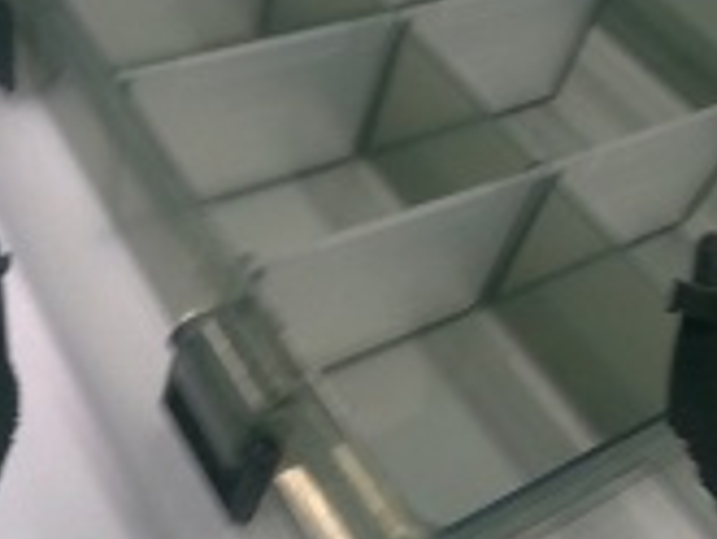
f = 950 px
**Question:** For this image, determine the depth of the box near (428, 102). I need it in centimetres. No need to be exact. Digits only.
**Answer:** 20

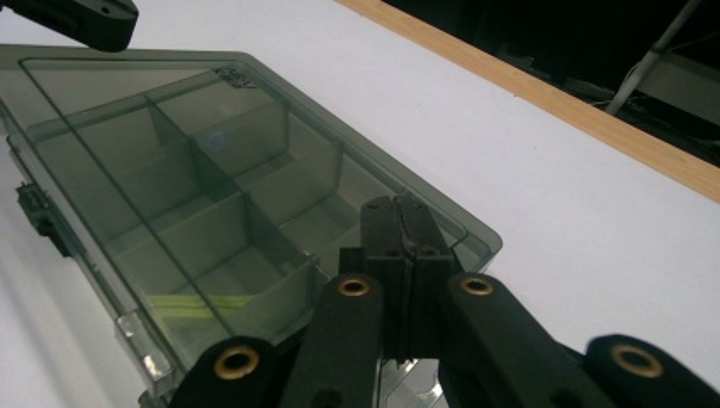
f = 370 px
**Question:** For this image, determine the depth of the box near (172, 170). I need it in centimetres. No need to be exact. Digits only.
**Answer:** 19

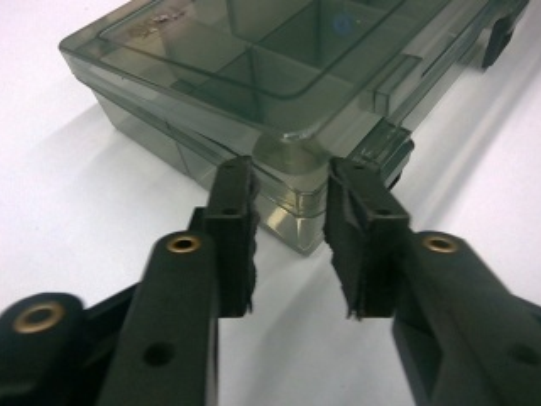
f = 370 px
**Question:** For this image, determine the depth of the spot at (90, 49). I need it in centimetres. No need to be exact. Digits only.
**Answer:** 16

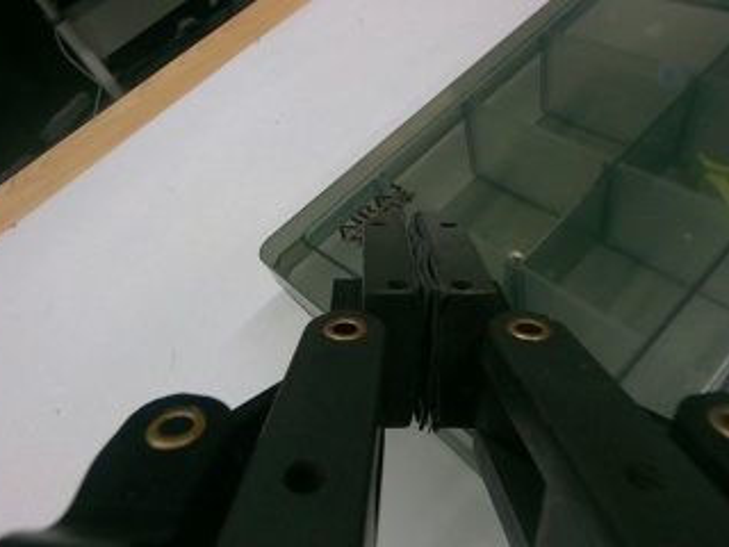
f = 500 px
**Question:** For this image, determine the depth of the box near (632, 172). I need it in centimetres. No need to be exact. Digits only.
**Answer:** 15

